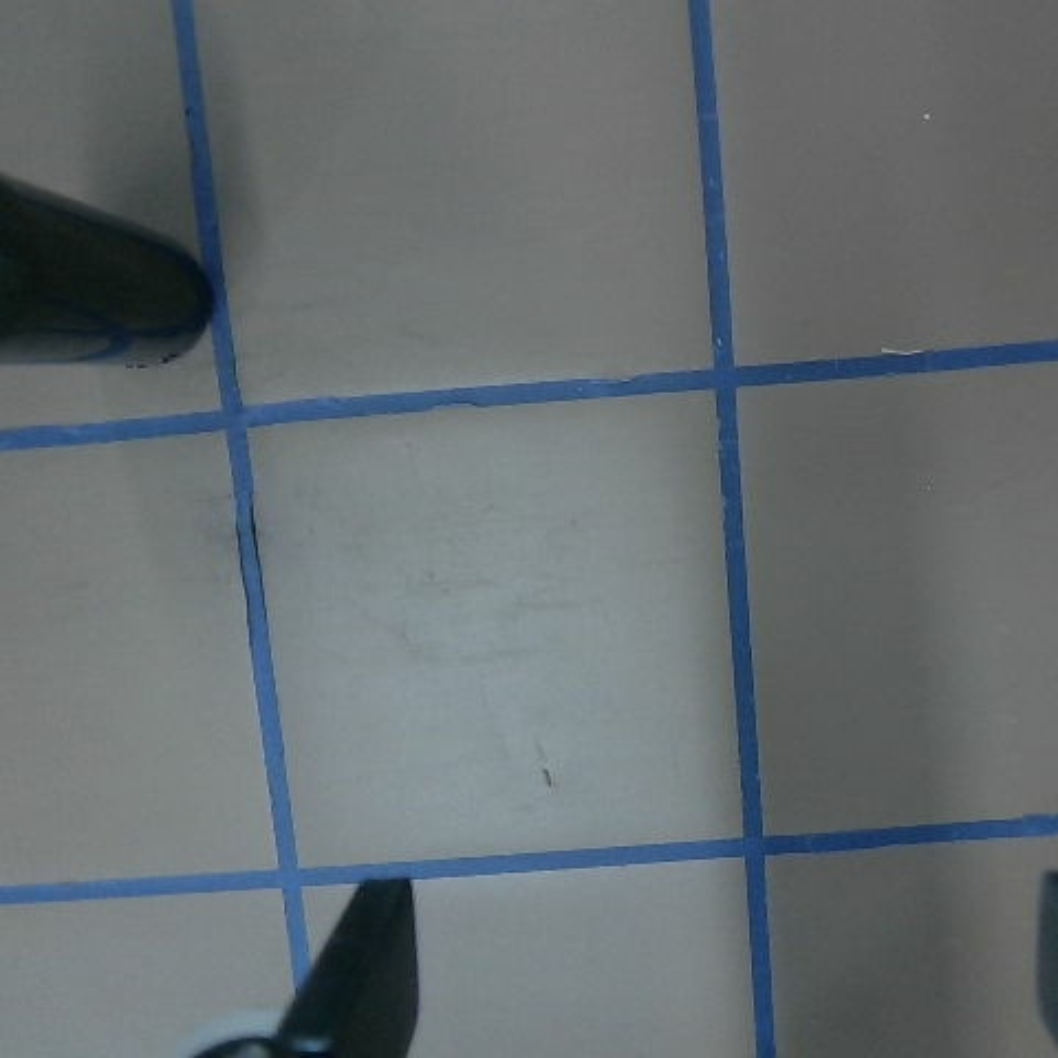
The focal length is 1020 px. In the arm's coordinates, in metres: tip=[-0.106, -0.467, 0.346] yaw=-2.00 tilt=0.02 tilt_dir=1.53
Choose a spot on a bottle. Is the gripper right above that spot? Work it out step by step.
Bottle: pixel (40, 276)
Where the gripper would land: (680, 568)
Error right in the picture ≈ -0.227 m
Error up in the picture ≈ 0.126 m
Picture right, in the arm's axes = (cos(yaw), sin(yaw)) = (cos(-2.00), sin(-2.00)) = (-0.416, -0.909)
Picture up, in the arm's axes = (-sin(yaw), cos(yaw)) = (0.909, -0.416)
Move = error right · picture right + error up · picture up = -0.227 · (-0.416, -0.909) + 0.126 · (0.909, -0.416) = (0.209, 0.154) m
New position = tip + move = (-0.106, -0.467) + (0.209, 0.154) = (0.103, -0.313) m
Length of the move = √(0.209² + 0.154²) = 0.260 m
Lined up (within 0.02 m)? 0.260 ≥ 0.02, so no
